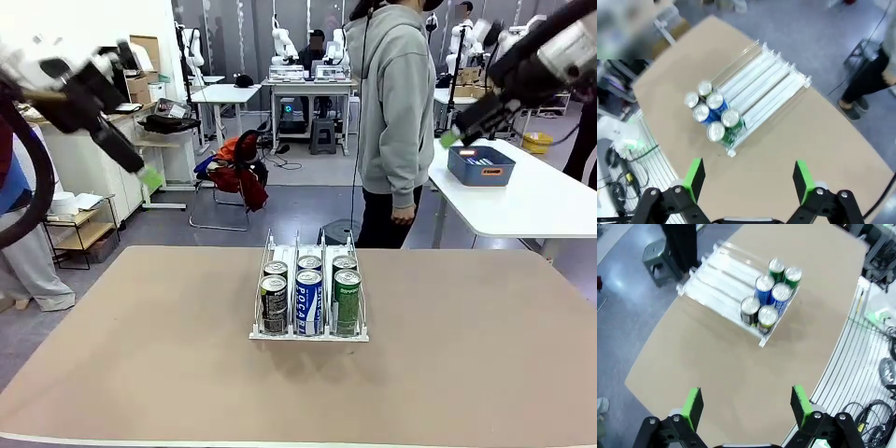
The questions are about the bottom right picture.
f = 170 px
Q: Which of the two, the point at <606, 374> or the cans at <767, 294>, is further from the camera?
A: The point at <606, 374>
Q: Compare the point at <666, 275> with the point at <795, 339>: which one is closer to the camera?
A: The point at <795, 339>
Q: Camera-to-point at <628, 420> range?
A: 125.9 cm
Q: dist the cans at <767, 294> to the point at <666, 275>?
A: 155.9 cm
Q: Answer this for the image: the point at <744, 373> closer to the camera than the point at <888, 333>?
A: Yes
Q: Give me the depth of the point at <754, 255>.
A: 63.1 cm
